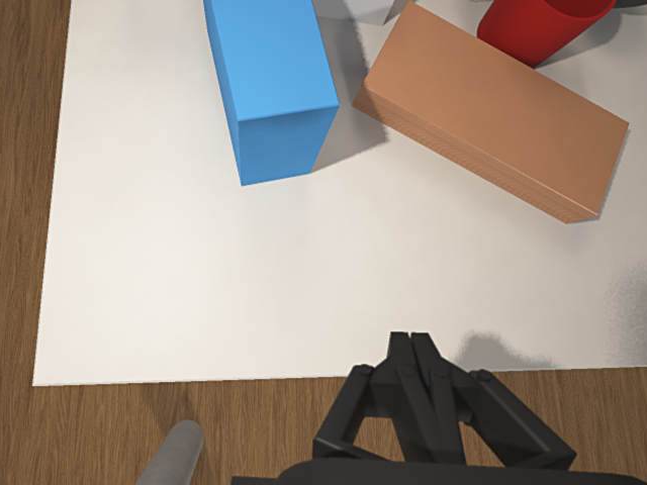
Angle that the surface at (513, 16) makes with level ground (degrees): 87 degrees
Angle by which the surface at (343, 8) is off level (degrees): 90 degrees
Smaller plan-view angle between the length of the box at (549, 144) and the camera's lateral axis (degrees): 27 degrees
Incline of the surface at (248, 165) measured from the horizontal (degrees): 90 degrees
